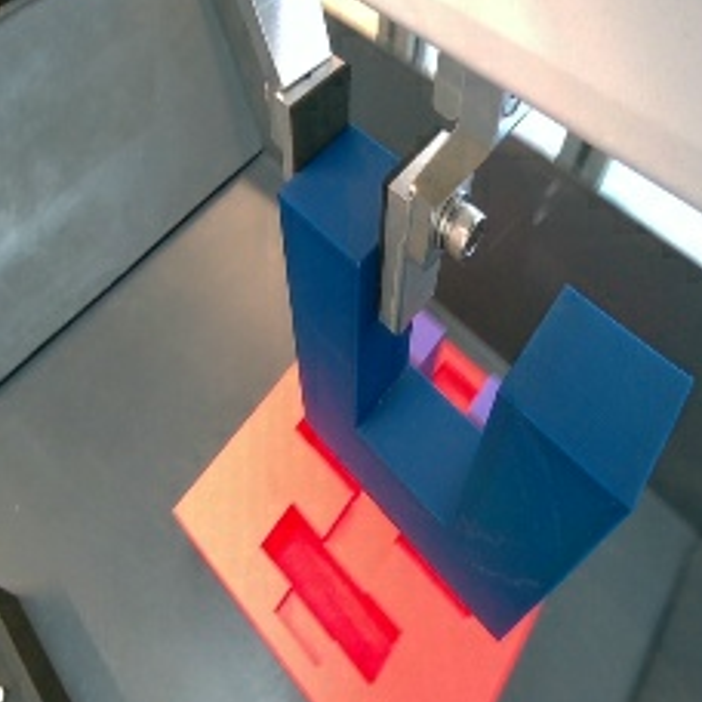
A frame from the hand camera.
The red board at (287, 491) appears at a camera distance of 36.2 cm.
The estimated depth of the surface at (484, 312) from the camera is 46.6 cm.
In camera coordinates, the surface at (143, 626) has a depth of 36.7 cm.
